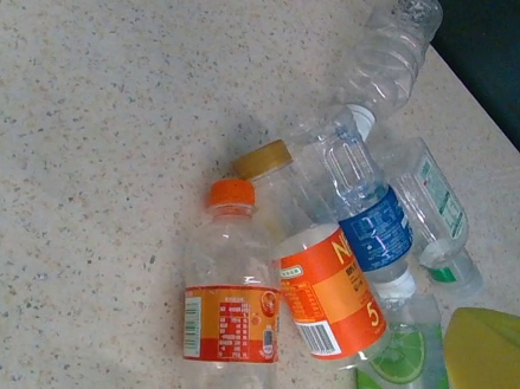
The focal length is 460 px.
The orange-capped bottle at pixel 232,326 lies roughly 17.4 cm from the fingertips.
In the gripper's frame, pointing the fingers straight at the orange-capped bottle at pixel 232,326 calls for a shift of 0.9 cm to the right and 12.6 cm down.
